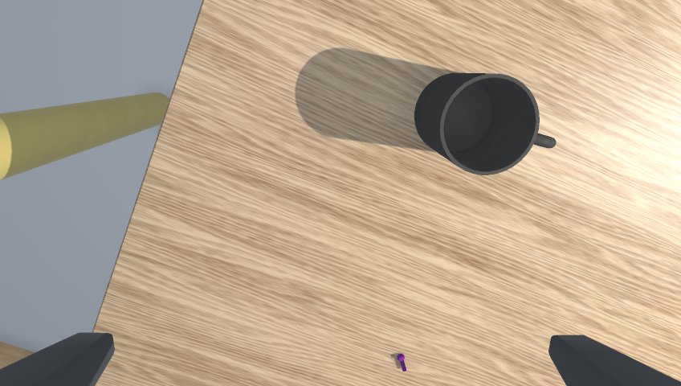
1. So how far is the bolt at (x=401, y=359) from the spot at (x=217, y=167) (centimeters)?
29.9 cm
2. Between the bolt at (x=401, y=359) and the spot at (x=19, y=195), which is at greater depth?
The spot at (x=19, y=195)
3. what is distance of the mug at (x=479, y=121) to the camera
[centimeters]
44.0 cm
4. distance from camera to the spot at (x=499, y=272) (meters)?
0.491 m
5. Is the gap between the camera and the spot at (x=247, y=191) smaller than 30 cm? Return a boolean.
False
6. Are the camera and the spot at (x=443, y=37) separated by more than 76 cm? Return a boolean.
False
